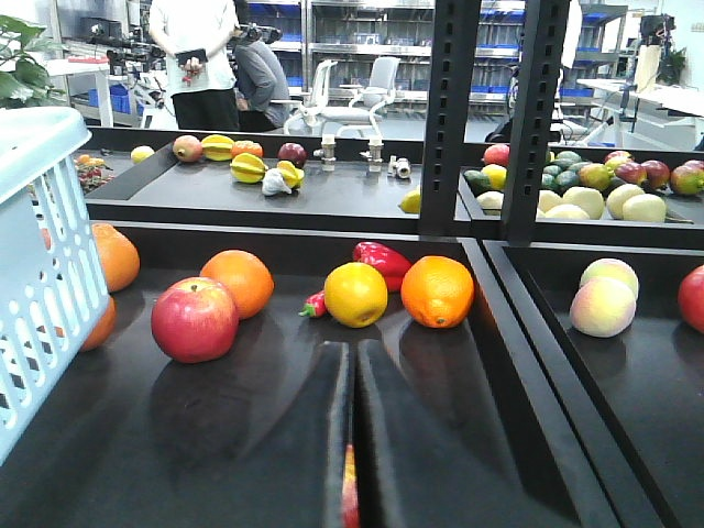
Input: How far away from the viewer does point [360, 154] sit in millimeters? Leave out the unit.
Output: 1599
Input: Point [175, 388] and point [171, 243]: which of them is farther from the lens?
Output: point [171, 243]
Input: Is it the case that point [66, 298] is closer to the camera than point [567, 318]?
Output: Yep
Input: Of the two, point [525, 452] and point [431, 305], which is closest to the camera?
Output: point [525, 452]
